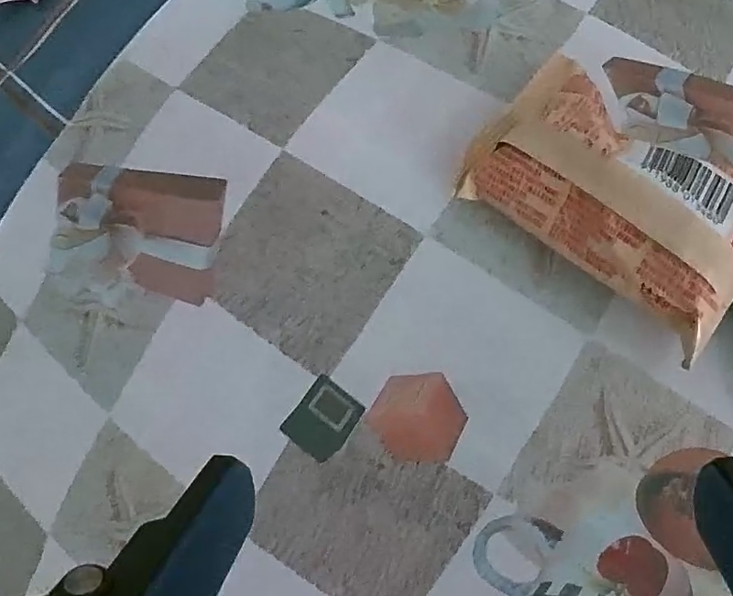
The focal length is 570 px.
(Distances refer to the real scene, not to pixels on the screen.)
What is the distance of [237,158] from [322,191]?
0.040m

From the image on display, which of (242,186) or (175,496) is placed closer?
(175,496)

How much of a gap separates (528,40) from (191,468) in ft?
0.694

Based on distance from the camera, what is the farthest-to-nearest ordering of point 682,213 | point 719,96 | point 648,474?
point 719,96, point 648,474, point 682,213

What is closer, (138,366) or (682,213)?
(682,213)

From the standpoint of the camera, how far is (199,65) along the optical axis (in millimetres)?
232

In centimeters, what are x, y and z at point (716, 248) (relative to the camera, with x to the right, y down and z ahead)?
(9.8, -1.5, 13.7)

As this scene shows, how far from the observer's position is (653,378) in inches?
6.73

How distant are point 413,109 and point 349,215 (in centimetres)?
4.9

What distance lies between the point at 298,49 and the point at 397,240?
0.327ft

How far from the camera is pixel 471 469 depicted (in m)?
0.175

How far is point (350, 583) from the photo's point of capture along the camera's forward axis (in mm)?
173

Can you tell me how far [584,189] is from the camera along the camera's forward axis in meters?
0.156

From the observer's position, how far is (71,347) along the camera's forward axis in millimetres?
211

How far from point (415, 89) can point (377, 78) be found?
0.054 feet

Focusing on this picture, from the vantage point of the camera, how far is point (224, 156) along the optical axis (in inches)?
8.57

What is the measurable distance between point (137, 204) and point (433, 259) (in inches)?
4.93

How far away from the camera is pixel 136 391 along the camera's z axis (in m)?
0.201

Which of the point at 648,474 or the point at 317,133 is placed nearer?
the point at 648,474

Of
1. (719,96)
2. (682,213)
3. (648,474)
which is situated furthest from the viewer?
(719,96)

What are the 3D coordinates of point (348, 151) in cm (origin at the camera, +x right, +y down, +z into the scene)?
(-0.8, -5.5, 20.9)

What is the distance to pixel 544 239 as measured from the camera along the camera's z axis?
0.173m

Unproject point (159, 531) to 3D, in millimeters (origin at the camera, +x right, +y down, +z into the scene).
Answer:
(-36, 38, 84)
